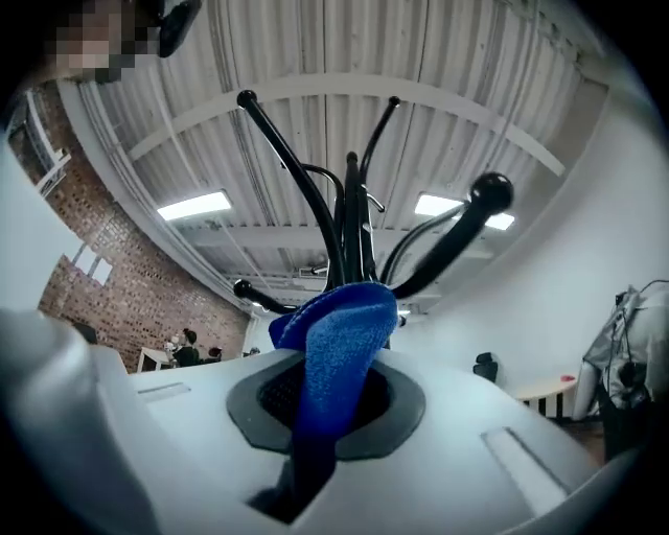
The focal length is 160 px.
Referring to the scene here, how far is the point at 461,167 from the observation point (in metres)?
1.290

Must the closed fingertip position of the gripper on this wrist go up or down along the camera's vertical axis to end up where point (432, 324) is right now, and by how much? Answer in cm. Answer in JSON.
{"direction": "down", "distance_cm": 158.8}

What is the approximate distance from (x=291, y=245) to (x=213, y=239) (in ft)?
4.592

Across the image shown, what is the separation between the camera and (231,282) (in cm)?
349.8

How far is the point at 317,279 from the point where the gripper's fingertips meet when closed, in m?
2.935

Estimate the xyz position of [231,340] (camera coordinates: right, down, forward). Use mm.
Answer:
(-3013, 2285, 3989)

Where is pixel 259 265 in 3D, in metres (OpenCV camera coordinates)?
(-1.640, 0.047, 3.387)

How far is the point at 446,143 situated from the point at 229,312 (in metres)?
5.703

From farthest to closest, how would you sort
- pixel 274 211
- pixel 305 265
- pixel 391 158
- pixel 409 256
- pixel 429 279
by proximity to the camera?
pixel 305 265, pixel 409 256, pixel 274 211, pixel 391 158, pixel 429 279

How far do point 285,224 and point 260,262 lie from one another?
1.413 metres

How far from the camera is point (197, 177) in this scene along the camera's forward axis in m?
1.579

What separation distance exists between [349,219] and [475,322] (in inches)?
143.53

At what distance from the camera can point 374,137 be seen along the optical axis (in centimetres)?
24.0

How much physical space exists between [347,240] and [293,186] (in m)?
1.919

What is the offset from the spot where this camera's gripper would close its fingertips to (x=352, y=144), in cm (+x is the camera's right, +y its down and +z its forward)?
(20.7, -122.0, 122.0)

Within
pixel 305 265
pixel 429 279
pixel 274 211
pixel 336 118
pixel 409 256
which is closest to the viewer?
pixel 429 279

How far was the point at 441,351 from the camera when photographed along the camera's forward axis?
10.369 ft

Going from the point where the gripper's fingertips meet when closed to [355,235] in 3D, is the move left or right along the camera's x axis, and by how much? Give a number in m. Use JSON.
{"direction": "right", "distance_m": 0.031}

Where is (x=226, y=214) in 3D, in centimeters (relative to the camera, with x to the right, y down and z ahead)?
(-167.6, -77.7, 216.8)

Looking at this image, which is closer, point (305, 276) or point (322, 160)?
point (322, 160)

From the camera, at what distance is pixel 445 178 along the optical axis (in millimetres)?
1440

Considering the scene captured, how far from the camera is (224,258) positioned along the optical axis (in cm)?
317.5

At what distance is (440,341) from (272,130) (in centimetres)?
468.1

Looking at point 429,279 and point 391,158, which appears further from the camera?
point 391,158

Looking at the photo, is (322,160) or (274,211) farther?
(274,211)

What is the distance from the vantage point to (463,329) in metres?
2.589

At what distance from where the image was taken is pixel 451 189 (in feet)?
5.060
